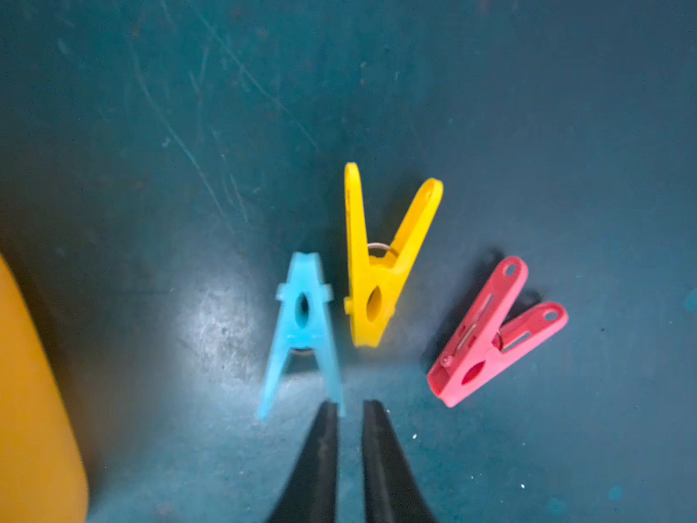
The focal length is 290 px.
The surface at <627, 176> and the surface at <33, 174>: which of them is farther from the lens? surface at <627, 176>
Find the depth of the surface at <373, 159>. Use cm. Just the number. 10
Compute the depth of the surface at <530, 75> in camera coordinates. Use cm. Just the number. 10
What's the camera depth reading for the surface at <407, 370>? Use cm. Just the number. 12
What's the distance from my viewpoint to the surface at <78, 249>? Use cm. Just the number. 9
